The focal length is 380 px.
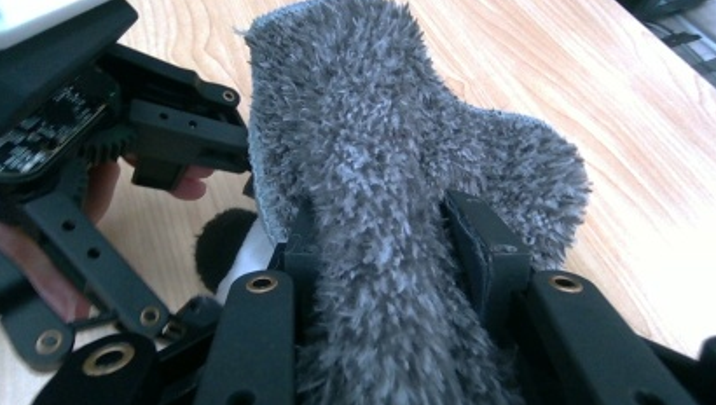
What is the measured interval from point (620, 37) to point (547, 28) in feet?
0.203

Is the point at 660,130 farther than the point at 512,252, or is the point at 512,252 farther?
the point at 660,130

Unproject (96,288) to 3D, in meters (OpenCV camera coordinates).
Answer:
(-0.070, 0.023, 0.102)

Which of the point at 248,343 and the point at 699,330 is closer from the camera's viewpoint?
the point at 248,343

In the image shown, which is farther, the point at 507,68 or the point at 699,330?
the point at 507,68

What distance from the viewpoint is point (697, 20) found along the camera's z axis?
1.310m

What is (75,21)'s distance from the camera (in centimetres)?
8.7

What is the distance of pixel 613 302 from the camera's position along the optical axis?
8.53 inches

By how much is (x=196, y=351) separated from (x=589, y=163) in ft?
0.906

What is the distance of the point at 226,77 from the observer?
0.930ft

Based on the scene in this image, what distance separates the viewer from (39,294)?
0.092 metres

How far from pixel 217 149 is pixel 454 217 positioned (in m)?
0.104

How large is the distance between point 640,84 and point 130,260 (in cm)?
38.3

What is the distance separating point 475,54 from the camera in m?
0.303

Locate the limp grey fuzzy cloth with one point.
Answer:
(383, 166)

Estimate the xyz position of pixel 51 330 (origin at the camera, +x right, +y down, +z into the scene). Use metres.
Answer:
(-0.074, 0.031, 0.091)

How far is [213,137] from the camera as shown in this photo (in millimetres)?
145

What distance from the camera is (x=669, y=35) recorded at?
1.268 metres
